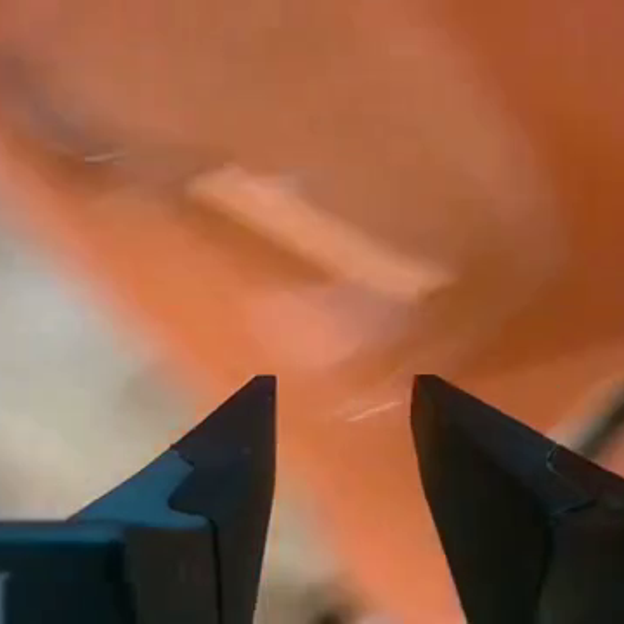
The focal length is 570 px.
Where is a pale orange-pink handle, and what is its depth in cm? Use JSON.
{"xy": [307, 234], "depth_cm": 25.2}
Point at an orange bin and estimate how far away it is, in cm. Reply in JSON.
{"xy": [585, 174], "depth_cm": 25.2}
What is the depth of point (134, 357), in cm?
26.0
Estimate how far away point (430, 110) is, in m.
0.251
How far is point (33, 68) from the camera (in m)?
0.233
